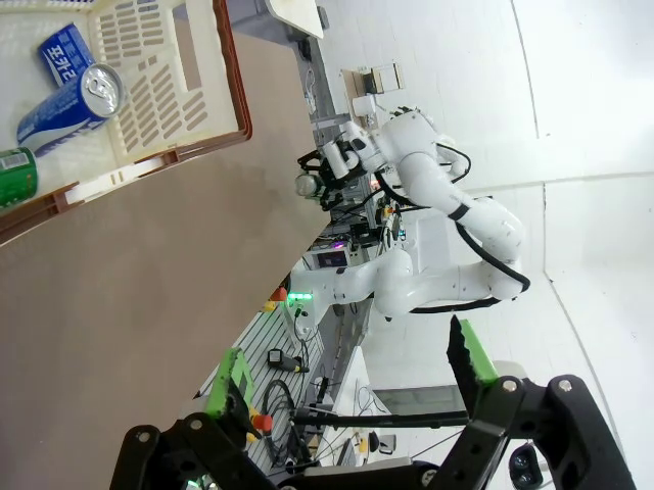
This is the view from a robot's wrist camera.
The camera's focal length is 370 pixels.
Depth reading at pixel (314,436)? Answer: About 110.5 cm.
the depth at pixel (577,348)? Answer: About 318.6 cm.
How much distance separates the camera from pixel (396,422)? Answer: About 82.3 cm.
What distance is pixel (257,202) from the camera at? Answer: About 78.4 cm.
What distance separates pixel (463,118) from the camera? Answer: About 404.5 cm.
